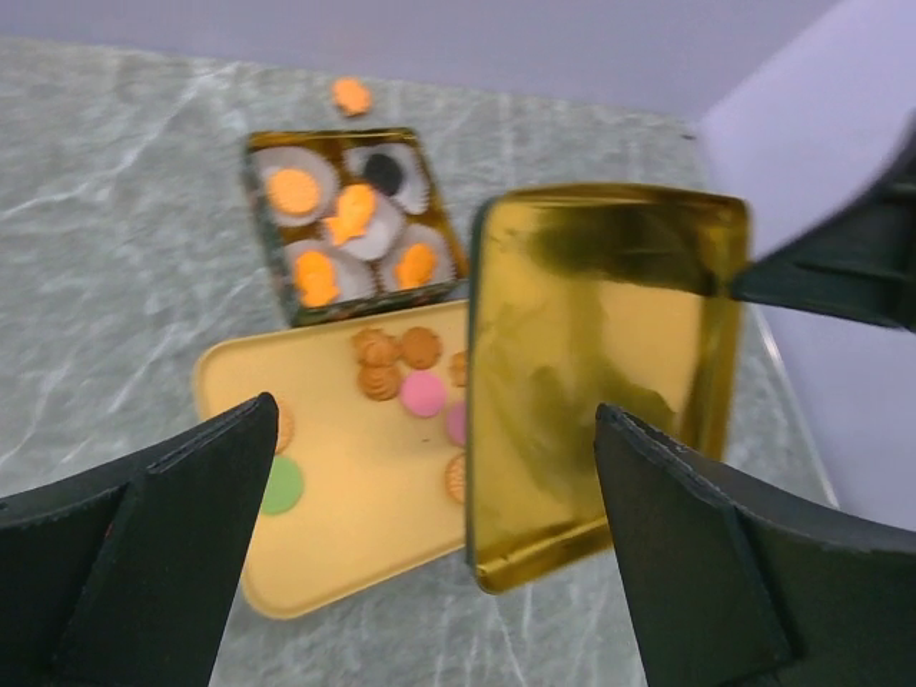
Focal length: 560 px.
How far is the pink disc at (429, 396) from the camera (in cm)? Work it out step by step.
Physical size ≈ 4.3 cm
Opposite edges: (403, 384), (444, 404)
Size in the image = √((444 - 403)² + (404 - 384)²) = 46 px
Distance from the camera = focal length · physical size / size in the image = 560 · 4.3 / 46 = 52.3 cm
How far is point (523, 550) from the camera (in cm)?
25.7
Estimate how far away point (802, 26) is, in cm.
74.5
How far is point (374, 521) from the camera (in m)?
0.468
